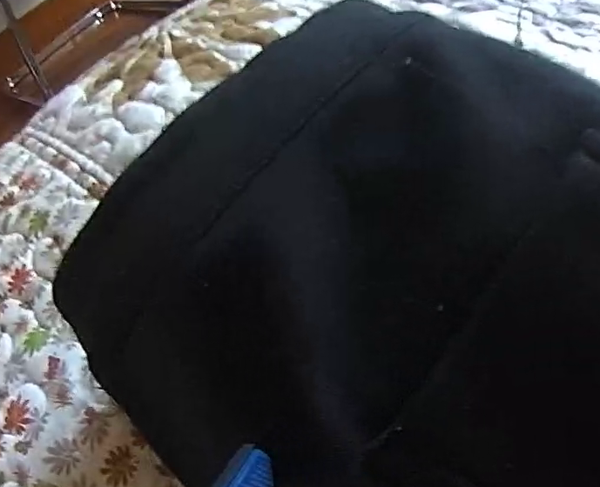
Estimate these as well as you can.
Let me know the depth of the spot at (x=117, y=464). Tell me briefly.

The depth of the spot at (x=117, y=464) is 151mm.

Camera distance of the spot at (x=109, y=250)? Tell me briefly.

The scene depth at the spot at (x=109, y=250) is 137mm.

What's the camera depth reading for the spot at (x=198, y=367)? Tell me briefly.

The camera is separated from the spot at (x=198, y=367) by 126mm.

